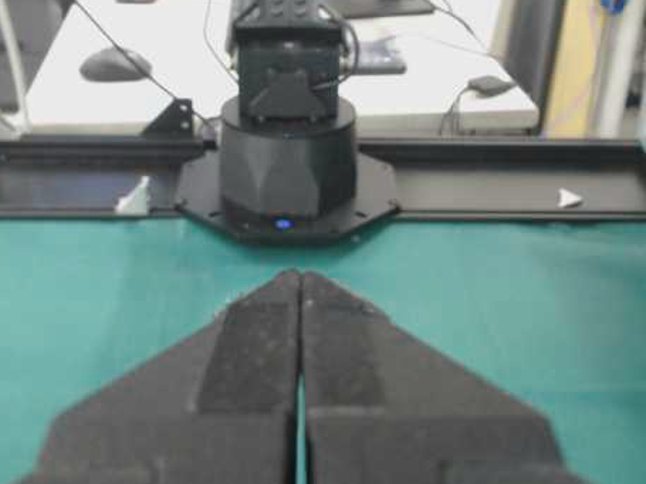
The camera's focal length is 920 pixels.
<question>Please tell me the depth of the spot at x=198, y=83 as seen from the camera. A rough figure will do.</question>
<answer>Approximately 1.15m</answer>
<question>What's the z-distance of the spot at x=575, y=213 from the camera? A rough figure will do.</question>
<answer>Approximately 0.85m</answer>
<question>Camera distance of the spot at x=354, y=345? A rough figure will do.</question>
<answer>Approximately 0.12m</answer>
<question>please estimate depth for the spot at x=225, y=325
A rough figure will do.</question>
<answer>Approximately 0.12m</answer>
